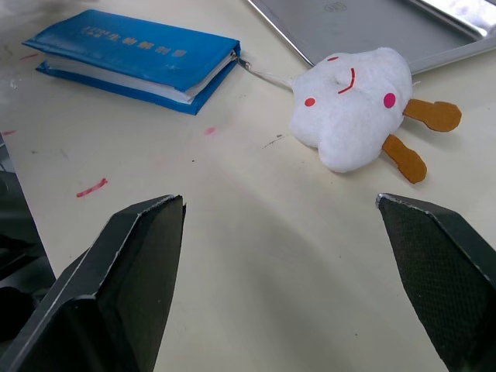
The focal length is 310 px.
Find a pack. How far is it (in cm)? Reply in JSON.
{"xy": [131, 57], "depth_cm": 24.8}
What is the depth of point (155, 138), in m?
0.227
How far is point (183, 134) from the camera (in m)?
0.228
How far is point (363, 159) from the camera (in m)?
0.176
